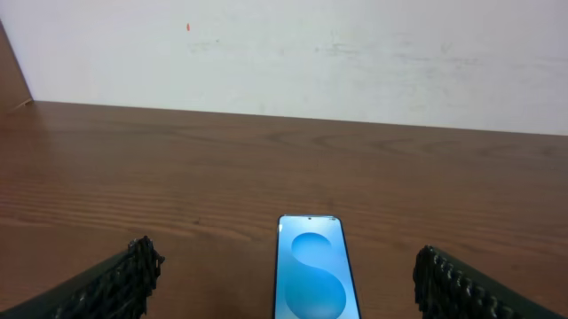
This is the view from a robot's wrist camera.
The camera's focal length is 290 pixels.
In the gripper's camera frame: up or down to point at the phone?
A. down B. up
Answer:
A
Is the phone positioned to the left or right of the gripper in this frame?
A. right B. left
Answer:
A
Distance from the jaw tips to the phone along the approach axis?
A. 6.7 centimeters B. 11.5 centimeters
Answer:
B
